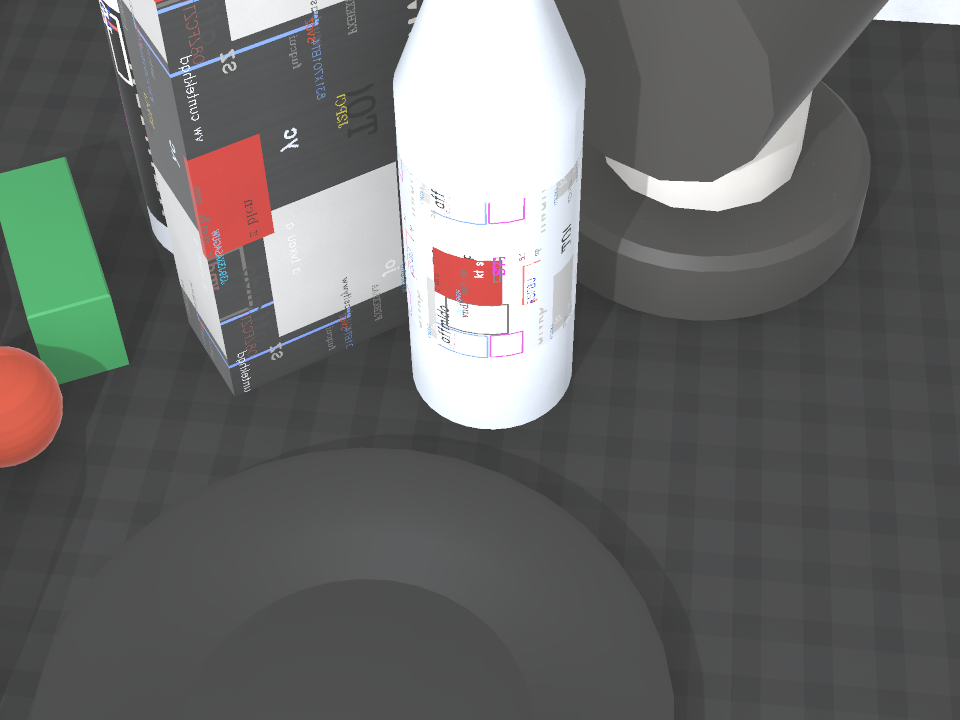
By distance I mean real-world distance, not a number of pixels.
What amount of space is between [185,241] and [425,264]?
9.0cm

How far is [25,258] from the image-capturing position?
0.601m

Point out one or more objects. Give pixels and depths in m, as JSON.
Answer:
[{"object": "block", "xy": [59, 272], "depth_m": 0.596}]

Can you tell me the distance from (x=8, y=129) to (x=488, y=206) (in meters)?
0.287

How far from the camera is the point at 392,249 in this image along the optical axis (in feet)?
1.957

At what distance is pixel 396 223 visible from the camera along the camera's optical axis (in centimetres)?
58.8

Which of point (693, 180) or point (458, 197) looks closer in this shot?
point (458, 197)

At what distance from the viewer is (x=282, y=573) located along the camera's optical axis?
1.805 ft

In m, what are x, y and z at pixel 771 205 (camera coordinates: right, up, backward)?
(0.110, 0.058, -0.620)

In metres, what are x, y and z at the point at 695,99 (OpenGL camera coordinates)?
(0.072, 0.088, -0.552)

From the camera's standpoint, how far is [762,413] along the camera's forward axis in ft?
1.969

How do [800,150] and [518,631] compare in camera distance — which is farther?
[800,150]

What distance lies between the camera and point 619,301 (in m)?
0.630

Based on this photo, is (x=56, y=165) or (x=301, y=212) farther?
(x=56, y=165)

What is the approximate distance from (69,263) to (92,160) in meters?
0.106

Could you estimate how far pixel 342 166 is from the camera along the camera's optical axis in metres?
0.554

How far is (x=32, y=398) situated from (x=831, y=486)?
0.280 m

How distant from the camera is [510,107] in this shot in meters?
0.486
